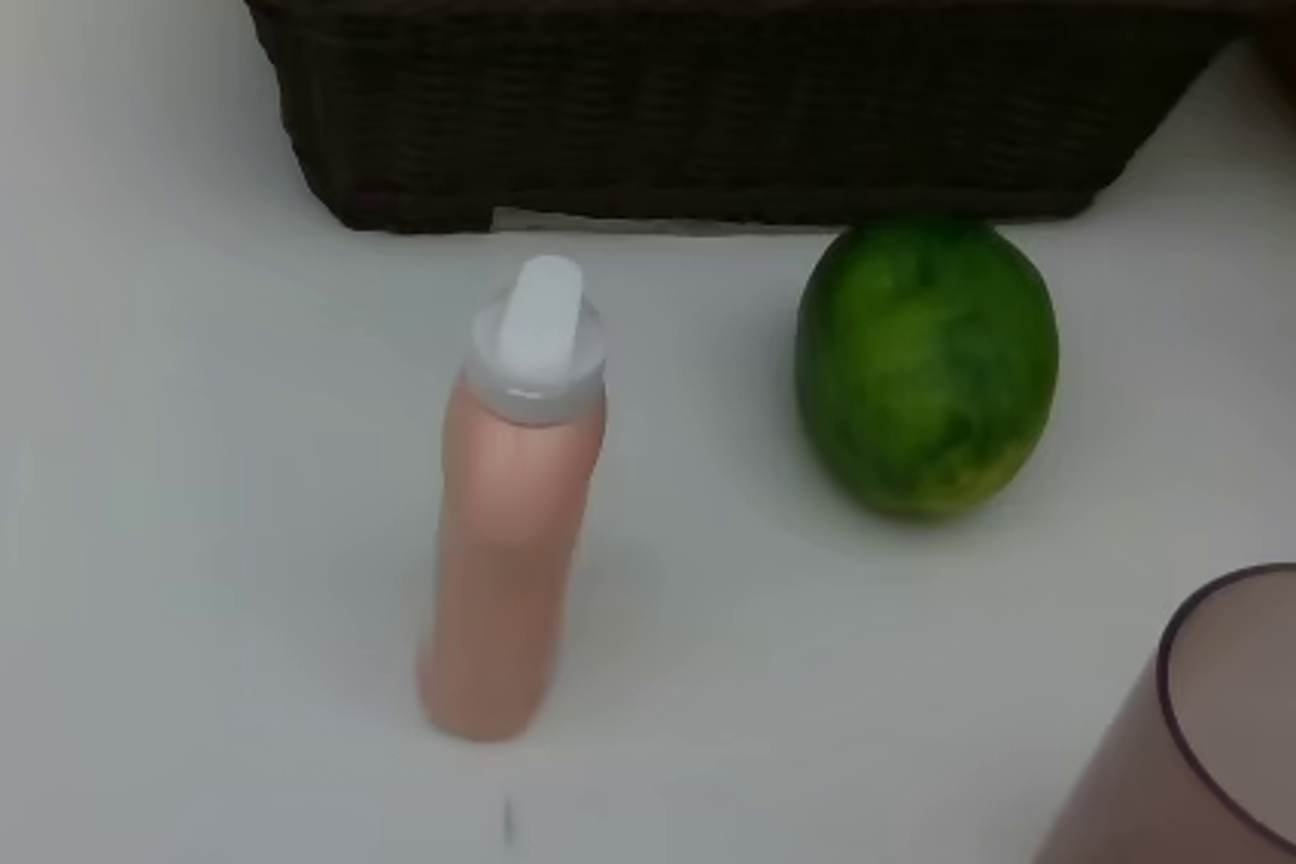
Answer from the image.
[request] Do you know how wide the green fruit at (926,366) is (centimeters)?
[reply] 6.2cm
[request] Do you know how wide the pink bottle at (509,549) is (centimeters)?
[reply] 2.9cm
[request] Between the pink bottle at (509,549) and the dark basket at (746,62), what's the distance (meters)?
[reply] 0.180m
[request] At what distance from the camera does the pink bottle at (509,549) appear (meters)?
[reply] 0.374m
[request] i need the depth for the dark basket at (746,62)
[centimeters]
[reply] 48.0cm
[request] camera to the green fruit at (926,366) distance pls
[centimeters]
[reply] 44.2cm
